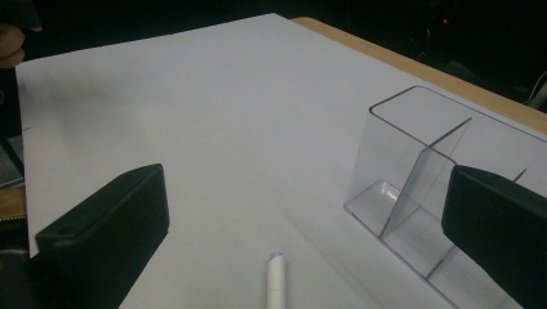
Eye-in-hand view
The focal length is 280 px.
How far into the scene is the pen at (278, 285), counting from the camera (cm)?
I'd say 18.8 centimeters.
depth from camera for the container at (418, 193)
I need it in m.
The camera is 0.174 meters from the container at (418, 193).
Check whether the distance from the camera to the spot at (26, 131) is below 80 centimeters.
yep
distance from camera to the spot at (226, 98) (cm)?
It's 38.0 centimeters away.
